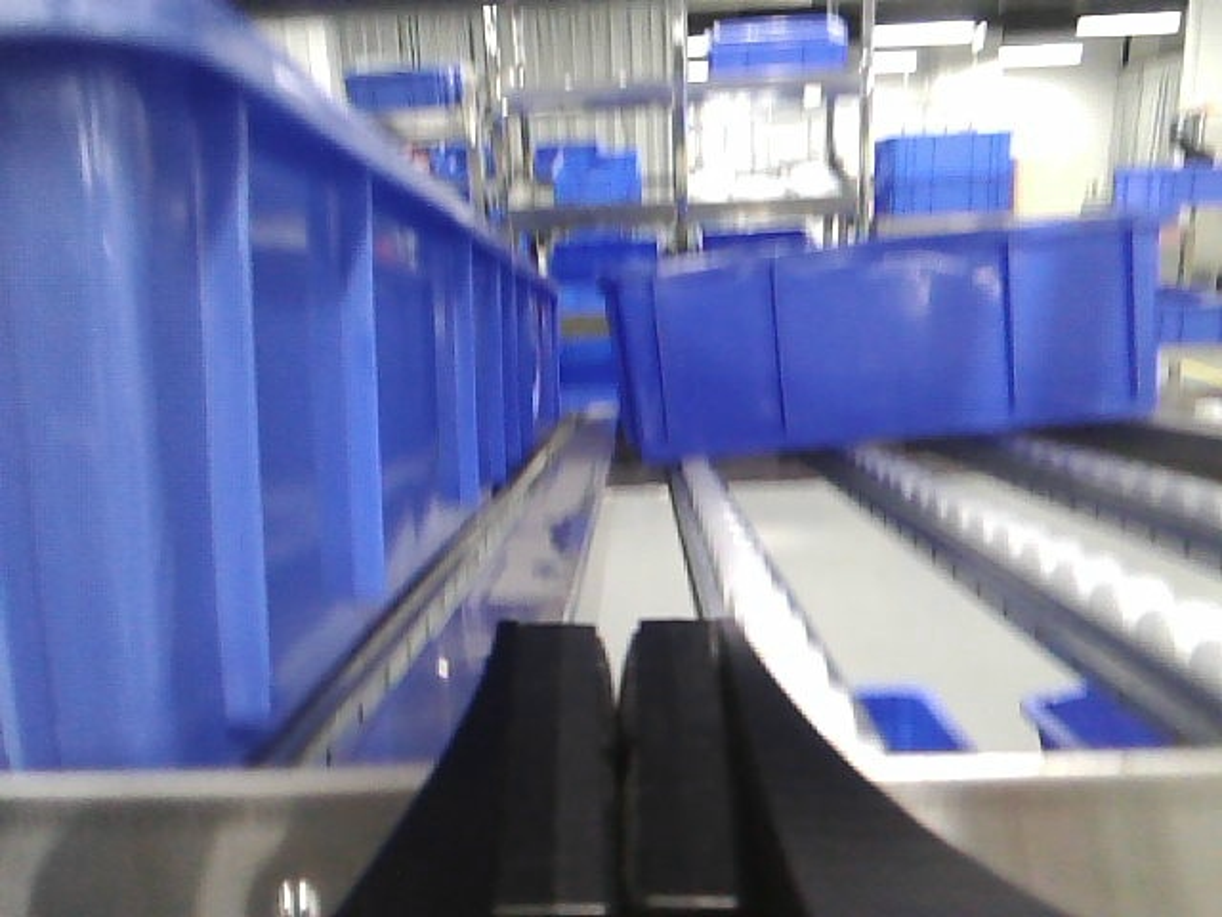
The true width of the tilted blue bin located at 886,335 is 16.3 centimetres.
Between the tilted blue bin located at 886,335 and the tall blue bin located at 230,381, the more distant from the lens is the tilted blue bin.
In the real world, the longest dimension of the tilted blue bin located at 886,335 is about 43.3 centimetres.
